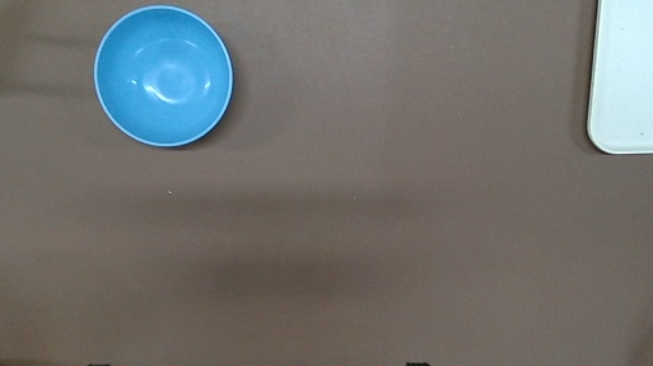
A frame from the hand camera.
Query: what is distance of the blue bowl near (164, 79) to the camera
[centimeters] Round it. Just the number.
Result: 52
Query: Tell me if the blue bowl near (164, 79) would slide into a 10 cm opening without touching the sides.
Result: No.
